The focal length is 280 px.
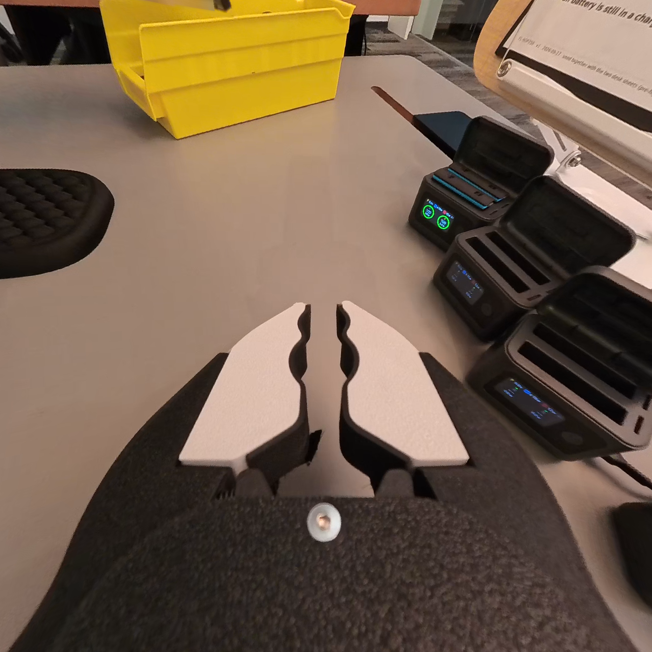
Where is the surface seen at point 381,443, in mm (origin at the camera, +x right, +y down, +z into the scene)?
(13, 28, 67)

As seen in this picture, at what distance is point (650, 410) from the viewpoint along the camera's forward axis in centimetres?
14.8

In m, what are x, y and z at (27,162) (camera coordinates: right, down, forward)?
(-0.321, -0.176, 0.301)

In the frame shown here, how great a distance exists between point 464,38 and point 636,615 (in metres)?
5.076

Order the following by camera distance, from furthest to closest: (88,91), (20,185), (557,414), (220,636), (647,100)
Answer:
(88,91) → (20,185) → (647,100) → (557,414) → (220,636)

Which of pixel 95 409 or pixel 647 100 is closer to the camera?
pixel 95 409

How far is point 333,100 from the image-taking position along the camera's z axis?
45.3cm

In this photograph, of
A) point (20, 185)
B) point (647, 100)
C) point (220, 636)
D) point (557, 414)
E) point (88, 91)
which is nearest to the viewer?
point (220, 636)

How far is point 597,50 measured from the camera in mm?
217

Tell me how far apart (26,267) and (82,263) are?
3.4cm

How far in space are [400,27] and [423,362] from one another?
15.250 feet

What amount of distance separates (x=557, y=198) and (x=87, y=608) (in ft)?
0.908

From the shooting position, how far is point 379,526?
0.049 m

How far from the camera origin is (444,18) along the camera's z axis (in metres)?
3.281

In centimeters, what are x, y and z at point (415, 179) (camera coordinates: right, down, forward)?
(11.0, -17.8, 34.4)

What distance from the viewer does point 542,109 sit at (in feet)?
0.801

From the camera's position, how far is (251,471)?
0.198ft

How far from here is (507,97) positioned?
274 millimetres

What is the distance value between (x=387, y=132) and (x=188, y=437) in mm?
472

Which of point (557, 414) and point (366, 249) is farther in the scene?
point (366, 249)

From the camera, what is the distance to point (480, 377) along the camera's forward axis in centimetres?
18.5

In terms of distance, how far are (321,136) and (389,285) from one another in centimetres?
27.1

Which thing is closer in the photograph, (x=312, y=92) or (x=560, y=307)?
(x=560, y=307)
